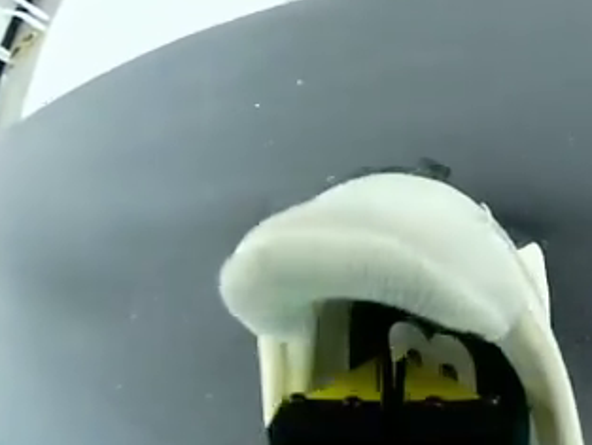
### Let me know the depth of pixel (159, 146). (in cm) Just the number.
23.9

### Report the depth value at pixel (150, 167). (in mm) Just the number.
239

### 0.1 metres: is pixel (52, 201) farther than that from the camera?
Yes.

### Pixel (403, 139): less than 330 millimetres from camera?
Yes.

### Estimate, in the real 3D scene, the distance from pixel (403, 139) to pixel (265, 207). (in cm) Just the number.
7.4

